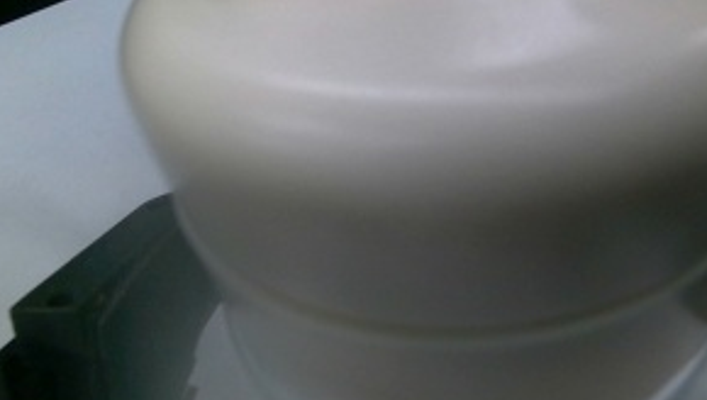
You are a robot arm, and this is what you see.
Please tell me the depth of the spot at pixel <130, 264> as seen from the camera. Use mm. 68
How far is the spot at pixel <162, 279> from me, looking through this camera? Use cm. 7.2
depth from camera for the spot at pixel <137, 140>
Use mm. 250
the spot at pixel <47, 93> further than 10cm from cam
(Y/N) Y
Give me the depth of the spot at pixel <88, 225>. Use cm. 21.5
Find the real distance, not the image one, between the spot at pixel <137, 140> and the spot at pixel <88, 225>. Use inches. 2.0
